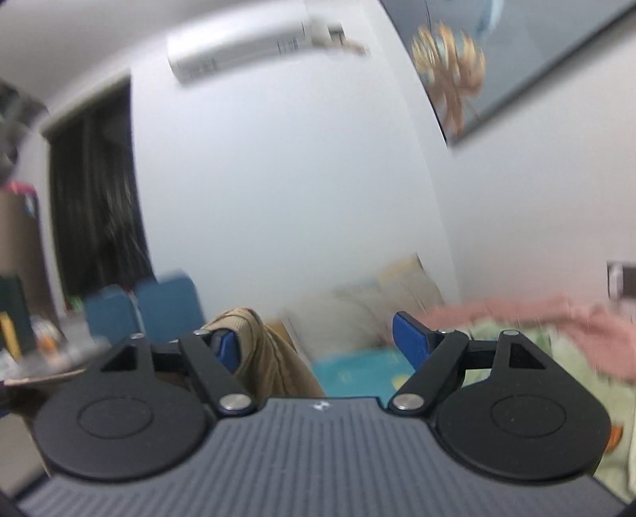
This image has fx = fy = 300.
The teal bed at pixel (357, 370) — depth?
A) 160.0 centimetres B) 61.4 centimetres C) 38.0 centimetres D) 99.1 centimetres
D

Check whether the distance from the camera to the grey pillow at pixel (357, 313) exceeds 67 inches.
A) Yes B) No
B

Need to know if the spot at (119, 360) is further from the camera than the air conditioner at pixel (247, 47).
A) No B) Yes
A

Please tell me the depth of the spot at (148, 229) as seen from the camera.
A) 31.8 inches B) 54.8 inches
B

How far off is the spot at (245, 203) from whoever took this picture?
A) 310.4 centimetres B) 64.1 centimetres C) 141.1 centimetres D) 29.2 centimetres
C

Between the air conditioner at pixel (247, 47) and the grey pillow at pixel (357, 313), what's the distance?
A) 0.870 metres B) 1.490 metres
B

